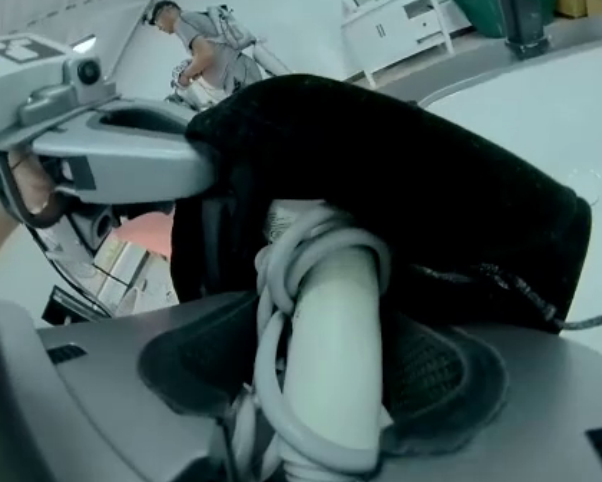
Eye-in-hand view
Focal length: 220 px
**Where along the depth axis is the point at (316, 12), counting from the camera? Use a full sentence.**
From where the picture was taken, the point at (316, 12) is about 163.3 cm away.

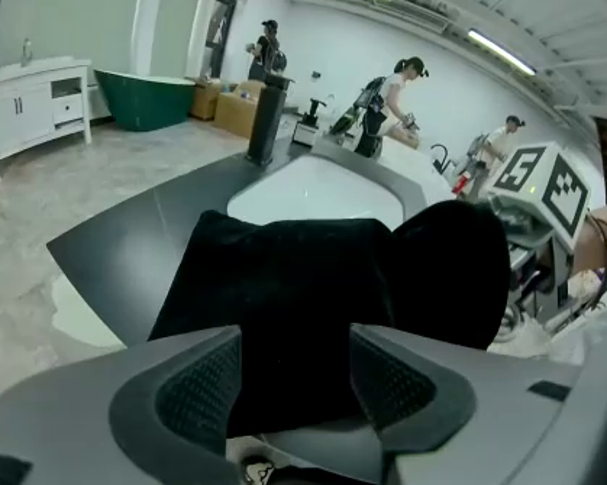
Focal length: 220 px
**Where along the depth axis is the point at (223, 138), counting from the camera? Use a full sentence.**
From where the picture was taken, the point at (223, 138) is about 236.6 cm away.

